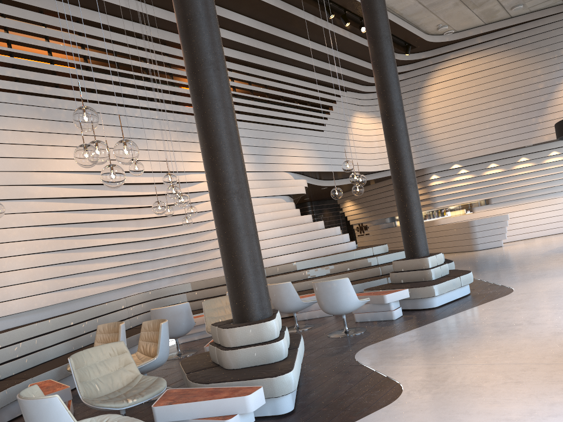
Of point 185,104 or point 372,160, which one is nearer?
point 185,104

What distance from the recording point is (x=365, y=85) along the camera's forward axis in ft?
52.2

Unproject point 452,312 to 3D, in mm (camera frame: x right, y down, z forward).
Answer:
(2317, 1370, 7005)

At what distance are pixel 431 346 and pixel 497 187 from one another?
1212 centimetres

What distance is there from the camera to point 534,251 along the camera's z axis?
12500 mm

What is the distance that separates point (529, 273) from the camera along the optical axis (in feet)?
30.2

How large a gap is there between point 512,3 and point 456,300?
30.7 feet

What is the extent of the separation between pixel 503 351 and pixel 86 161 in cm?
391

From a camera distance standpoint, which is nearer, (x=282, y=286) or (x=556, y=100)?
(x=282, y=286)

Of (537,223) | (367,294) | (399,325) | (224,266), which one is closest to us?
(224,266)

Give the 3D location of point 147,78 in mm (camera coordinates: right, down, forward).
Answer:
(-2292, -2251, 9097)

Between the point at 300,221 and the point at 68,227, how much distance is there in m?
4.97

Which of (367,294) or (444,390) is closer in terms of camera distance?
(444,390)

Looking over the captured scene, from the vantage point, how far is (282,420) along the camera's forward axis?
392 centimetres

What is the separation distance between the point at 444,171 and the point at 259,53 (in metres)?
7.40

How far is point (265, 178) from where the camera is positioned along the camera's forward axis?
11.3 meters

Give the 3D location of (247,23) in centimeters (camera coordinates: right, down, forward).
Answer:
(-66, -361, 1047)

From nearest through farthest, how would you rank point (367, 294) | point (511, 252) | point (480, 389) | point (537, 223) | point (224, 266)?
1. point (480, 389)
2. point (224, 266)
3. point (367, 294)
4. point (511, 252)
5. point (537, 223)

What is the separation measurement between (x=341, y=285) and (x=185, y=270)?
400 cm

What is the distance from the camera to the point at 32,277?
6.64m

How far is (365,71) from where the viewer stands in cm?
1507

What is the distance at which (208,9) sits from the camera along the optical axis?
15.7ft

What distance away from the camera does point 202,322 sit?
8462 mm
